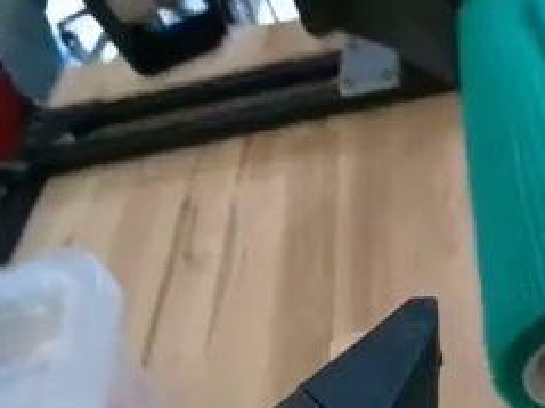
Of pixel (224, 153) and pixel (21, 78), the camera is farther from pixel (21, 78).
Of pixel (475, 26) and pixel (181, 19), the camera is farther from pixel (181, 19).
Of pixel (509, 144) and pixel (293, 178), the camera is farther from pixel (293, 178).
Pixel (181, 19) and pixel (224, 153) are 406 mm apart.
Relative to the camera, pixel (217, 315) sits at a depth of 528 mm.
